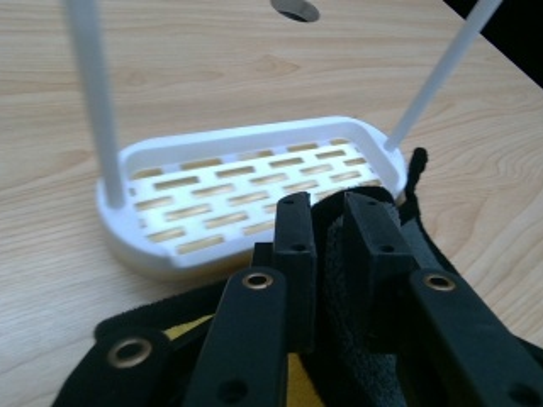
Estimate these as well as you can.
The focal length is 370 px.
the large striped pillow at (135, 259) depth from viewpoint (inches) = not in this picture
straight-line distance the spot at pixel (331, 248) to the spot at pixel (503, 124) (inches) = 12.3
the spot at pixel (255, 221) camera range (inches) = 7.2
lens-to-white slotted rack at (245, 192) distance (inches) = 7.6
